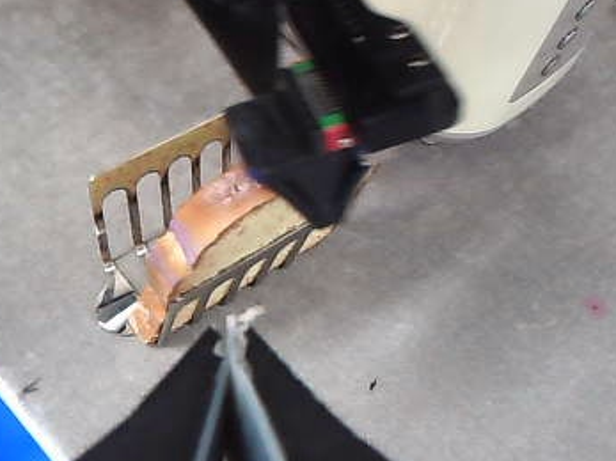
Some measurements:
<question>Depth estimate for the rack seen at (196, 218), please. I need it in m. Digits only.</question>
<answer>0.284</answer>
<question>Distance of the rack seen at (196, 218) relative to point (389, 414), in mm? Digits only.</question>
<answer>162</answer>
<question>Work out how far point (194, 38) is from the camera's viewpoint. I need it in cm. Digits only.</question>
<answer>49.3</answer>
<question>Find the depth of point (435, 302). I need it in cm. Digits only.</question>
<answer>42.7</answer>
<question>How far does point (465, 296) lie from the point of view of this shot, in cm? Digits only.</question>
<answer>43.2</answer>
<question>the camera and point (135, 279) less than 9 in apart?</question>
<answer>no</answer>
